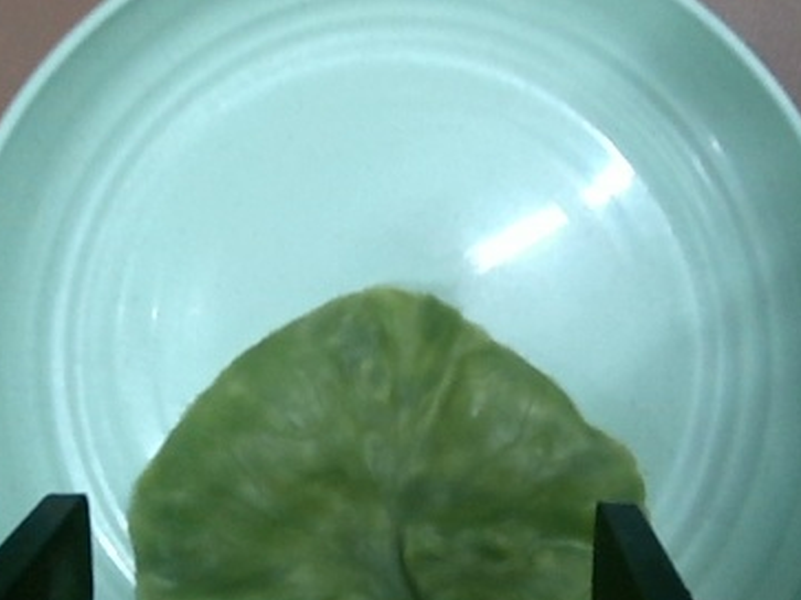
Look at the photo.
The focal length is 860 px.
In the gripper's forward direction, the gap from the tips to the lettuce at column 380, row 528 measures 2.2 cm.
